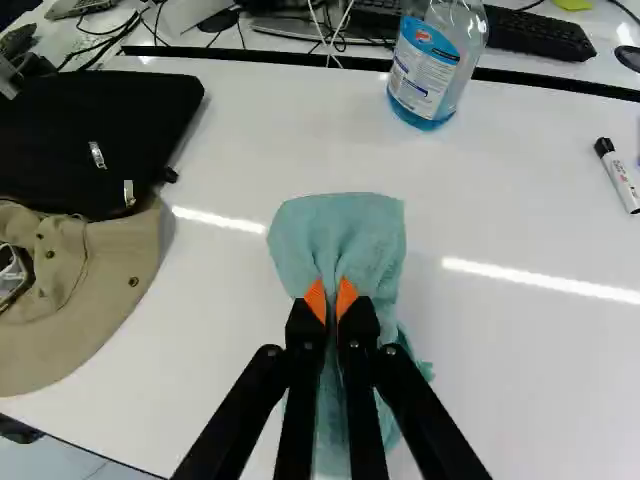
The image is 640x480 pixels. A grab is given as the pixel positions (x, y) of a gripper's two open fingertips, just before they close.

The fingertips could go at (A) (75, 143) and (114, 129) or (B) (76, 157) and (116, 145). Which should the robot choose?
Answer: B

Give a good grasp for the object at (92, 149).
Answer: [[78, 159], [115, 145]]

